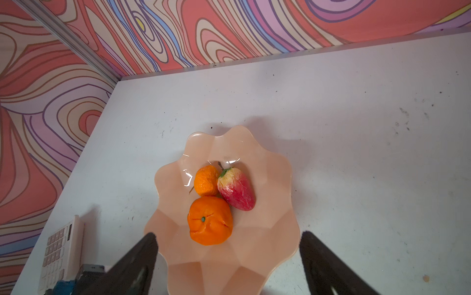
Need the left-right offset of the small orange at (205, 183) wrt the fingertips. Use a full sentence.

The lateral shift required before the jaws line up with the small orange at (205, 183) is 35 mm to the left.

wrist cam: the peach-pink fruit bowl at (231, 267) above or below the jaws' center line, how far
Use a full sentence.

According to the wrist camera, the peach-pink fruit bowl at (231, 267) sits relative to the claw's center line at 175 mm down.

whats the distance gripper tips -> the red strawberry at (234, 187)
Reply in plain English.

Straight-line range from the fingertips to the red strawberry at (234, 187): 175 mm.

Along the line the hand is pointing, how far ahead of the fingertips does the small orange at (205, 183) lie? Use a full sentence.

Along the gripper's pointing direction, the small orange at (205, 183) lies ahead of the fingertips by 168 mm.

How far is the peach-pink fruit bowl at (231, 267) beyond where the jaws currently end, along the gripper axis? Use a full sentence.

The approach-axis offset between the TCP and the peach-pink fruit bowl at (231, 267) is 83 mm.

